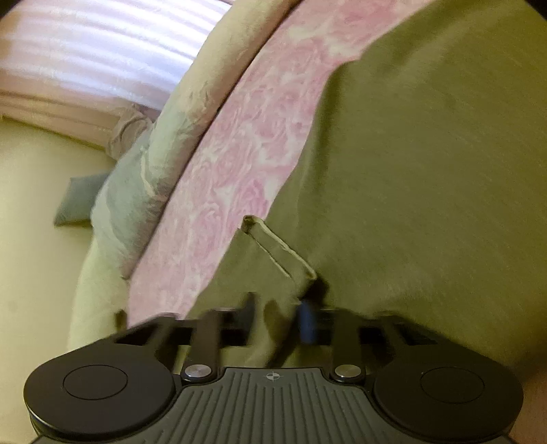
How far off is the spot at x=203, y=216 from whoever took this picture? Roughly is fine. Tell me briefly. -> The spot at x=203, y=216 appears at a camera distance of 0.41 m.
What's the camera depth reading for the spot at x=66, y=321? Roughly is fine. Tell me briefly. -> The spot at x=66, y=321 is at a depth of 0.93 m.
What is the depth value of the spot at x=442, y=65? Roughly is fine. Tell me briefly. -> The spot at x=442, y=65 has a depth from the camera of 0.10 m.
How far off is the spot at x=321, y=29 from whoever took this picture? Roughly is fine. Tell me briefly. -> The distance from the camera to the spot at x=321, y=29 is 0.27 m.
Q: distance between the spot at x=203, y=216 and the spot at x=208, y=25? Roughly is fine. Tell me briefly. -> Taking depth into account, the spot at x=203, y=216 and the spot at x=208, y=25 are 1.57 m apart.
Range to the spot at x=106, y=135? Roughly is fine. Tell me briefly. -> The spot at x=106, y=135 has a depth from the camera of 1.56 m.
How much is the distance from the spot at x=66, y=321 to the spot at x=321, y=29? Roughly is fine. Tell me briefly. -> Measured in 3D, the distance from the spot at x=66, y=321 to the spot at x=321, y=29 is 1.52 m.
